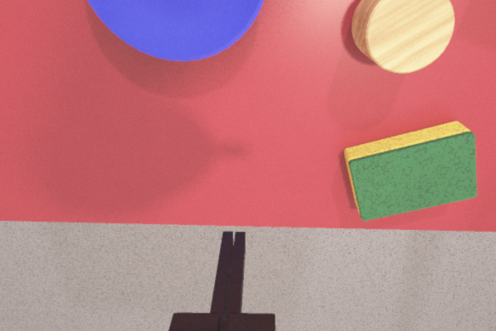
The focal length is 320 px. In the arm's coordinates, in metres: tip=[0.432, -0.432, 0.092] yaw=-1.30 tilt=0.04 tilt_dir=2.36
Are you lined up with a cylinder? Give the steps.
Cylinder: pixel (403, 26)
Going straight down, the gripper lands at: (255, 101)
Error right in the picture ≈ 0.104 m
Error up in the picture ≈ 0.075 m
Picture right, in the arm's axes = (cos(yaw), sin(yaw)) = (cos(-1.30), sin(-1.30)) = (0.267, -0.964)
Picture up, in the arm's axes = (-sin(yaw), cos(yaw)) = (0.964, 0.267)
Move = error right · picture right + error up · picture up = 0.104 · (0.267, -0.964) + 0.075 · (0.964, 0.267) = (0.100, -0.080) m
Target = tip + move = (0.432, -0.432) + (0.100, -0.080) = (0.532, -0.512) m
Length of the move = √(0.100² + (-0.080)²) = 0.128 m
Lined up (within 0.02 m)? 0.128 ≥ 0.02, so no
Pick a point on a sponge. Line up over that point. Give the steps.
Sponge: pixel (413, 170)
Going straight down, the gripper lands at: (255, 101)
Error right in the picture ≈ 0.146 m
Error up in the picture ≈ -0.053 m
Picture right, in the arm's axes = (cos(yaw), sin(yaw)) = (cos(-1.30), sin(-1.30)) = (0.267, -0.964)
Picture up, in the arm's axes = (-sin(yaw), cos(yaw)) = (0.964, 0.267)
Move = error right · picture right + error up · picture up = 0.146 · (0.267, -0.964) + (-0.053) · (0.964, 0.267) = (-0.012, -0.155) m
Target = tip + move = (0.432, -0.432) + (-0.012, -0.155) = (0.420, -0.587) m
Length of the move = √((-0.012)² + (-0.155)²) = 0.155 m
Lined up before the move (within 0.02 m)? 0.155 ≥ 0.02, so no
